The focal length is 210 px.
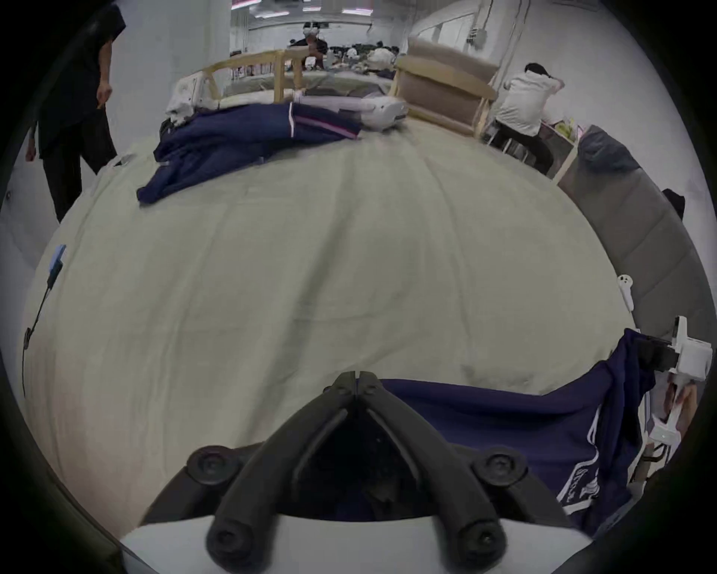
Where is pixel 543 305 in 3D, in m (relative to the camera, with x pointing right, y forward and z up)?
(0.206, 0.177, -0.020)

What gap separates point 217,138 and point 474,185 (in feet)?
1.265

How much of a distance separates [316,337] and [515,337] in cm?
16.9

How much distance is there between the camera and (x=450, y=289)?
0.167 meters

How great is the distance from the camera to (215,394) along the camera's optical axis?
0.104 metres

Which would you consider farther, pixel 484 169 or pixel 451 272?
pixel 484 169

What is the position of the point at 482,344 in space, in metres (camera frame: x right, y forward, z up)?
(0.098, 0.146, -0.045)

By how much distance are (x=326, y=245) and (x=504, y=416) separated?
195 mm

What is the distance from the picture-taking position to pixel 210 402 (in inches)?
3.95

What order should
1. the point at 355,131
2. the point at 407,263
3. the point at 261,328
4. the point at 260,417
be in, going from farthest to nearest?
the point at 355,131, the point at 407,263, the point at 261,328, the point at 260,417

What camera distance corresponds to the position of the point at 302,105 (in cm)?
25.5

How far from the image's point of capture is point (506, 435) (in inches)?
4.13

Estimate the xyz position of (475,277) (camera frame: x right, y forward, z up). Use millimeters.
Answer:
(109, 178, 9)

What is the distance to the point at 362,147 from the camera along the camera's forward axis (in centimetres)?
28.6

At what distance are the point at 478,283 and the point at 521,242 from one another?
131 mm

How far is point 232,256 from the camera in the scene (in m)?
0.155

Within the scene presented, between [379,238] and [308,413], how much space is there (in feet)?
0.487

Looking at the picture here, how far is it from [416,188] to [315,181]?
122mm

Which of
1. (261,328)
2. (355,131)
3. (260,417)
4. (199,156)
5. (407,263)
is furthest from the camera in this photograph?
(355,131)

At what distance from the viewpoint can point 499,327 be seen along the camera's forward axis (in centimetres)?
15.6

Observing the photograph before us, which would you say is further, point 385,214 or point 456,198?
point 456,198

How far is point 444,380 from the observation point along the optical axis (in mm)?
129
